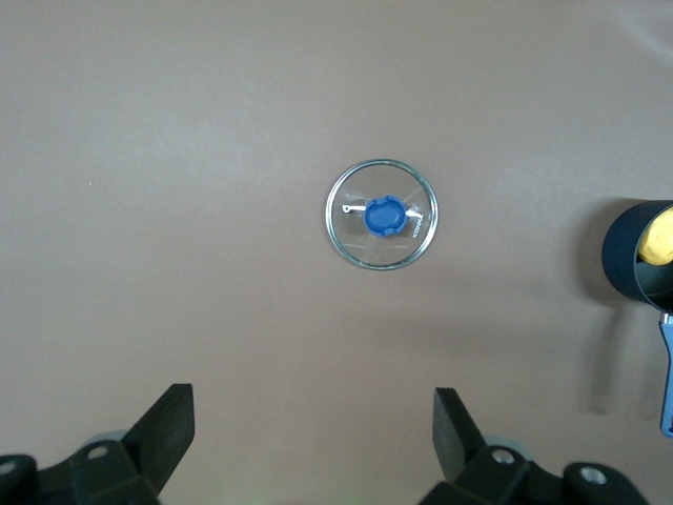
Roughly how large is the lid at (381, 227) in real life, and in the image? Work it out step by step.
Physical size ≈ 17.2 cm
Edge pixels: (381, 159), (381, 269)
Apparent size = 269 - 159 = 110 px
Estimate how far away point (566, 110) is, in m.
0.615
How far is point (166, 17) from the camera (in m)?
0.607
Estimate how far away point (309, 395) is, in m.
0.680
